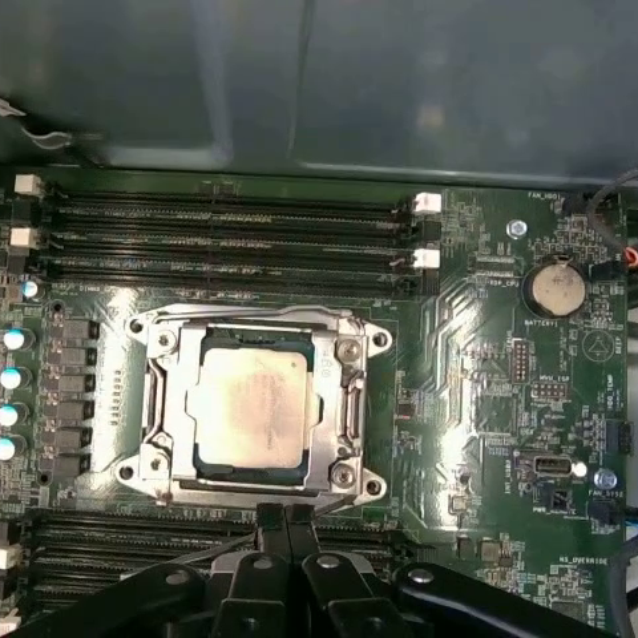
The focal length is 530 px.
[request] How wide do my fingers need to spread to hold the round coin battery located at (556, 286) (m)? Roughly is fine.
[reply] Approx. 0.02 m.
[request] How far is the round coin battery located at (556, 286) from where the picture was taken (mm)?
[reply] Approx. 198 mm.
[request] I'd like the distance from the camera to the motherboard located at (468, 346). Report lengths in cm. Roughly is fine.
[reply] Approx. 20 cm.
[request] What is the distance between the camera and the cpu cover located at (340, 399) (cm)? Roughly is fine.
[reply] Approx. 20 cm.
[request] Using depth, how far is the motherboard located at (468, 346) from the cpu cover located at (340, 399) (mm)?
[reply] Approx. 55 mm.
